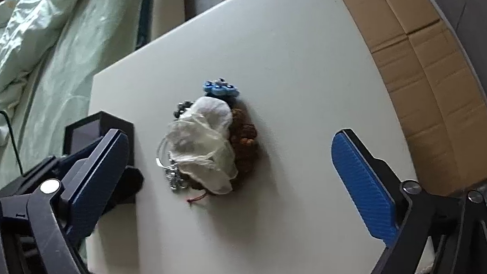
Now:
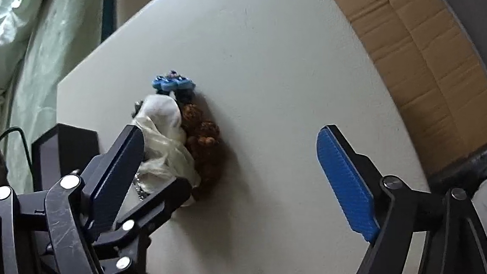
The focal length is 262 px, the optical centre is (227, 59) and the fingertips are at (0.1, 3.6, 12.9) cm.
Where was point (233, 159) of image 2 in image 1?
[265, 159]
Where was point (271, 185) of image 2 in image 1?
[295, 184]
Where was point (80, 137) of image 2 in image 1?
[119, 127]
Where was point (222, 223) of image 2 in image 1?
[249, 213]
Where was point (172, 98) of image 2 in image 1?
[223, 101]
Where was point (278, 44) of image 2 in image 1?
[313, 66]
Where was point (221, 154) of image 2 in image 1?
[255, 153]
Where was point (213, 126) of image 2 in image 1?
[253, 128]
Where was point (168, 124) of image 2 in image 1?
[219, 123]
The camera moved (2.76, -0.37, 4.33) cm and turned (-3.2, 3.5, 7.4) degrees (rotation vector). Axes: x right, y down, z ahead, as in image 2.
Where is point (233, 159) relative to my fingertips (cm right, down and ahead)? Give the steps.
Match in image 1: (265, 159)
Lens distortion: too large to triangulate
Estimated depth ≈ 19.6 cm
Right of the camera ≈ 0.4 cm
Down from the camera ≈ 7.9 cm
Offset = (right, down, depth) - fingertips = (0.4, 7.9, 19.6) - (0.1, 3.6, 12.9) = (0.3, 4.3, 6.7) cm
Between the fingers? no
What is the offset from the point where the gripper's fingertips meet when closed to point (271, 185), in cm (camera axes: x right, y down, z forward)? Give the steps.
Match in image 1: (295, 184)
Lens distortion: noticeable, but triangulation still works here
Corrected for the turn = (295, 184) rotated by (3.2, -3.5, -7.4) degrees = (291, 156)
Shift in y = 156 - 185 = -29 px
Pixels from centre = 156 - 59 = 97 px
Depth = (focal length · move down - pixels from centre · move ahead) / shift = (262 · (-0.37) - 97 · 4.33) / (-29) = (-96.94 - 420.01) / (-29) = -516.95 / (-29) = 17.8 cm
Right of the camera ≈ 3.3 cm
Down from the camera ≈ 9.4 cm
Offset = (right, down, depth) - fingertips = (3.3, 9.4, 17.8) - (0.1, 3.6, 12.9) = (3.2, 5.8, 4.9) cm
Between the fingers? no
